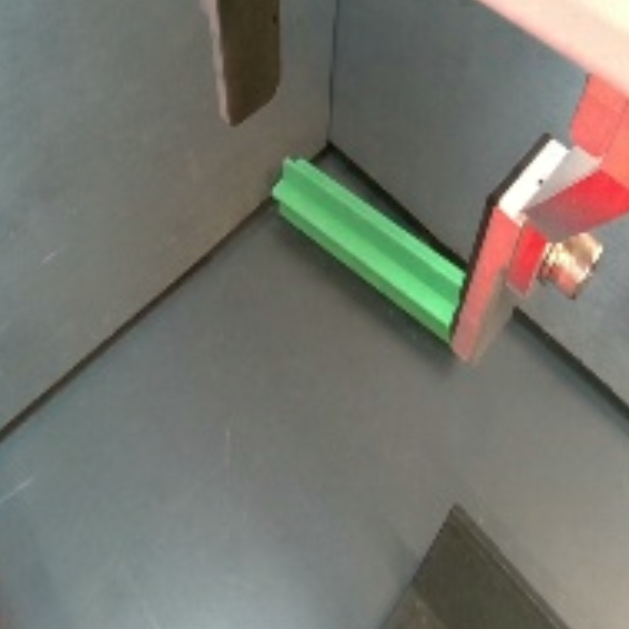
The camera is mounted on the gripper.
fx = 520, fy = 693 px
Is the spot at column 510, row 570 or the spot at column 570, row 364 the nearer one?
The spot at column 510, row 570.

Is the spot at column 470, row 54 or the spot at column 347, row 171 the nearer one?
The spot at column 470, row 54.

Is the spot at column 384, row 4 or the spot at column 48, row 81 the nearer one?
The spot at column 48, row 81.

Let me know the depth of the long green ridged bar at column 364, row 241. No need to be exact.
~34 centimetres.

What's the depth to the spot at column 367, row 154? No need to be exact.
~39 centimetres.

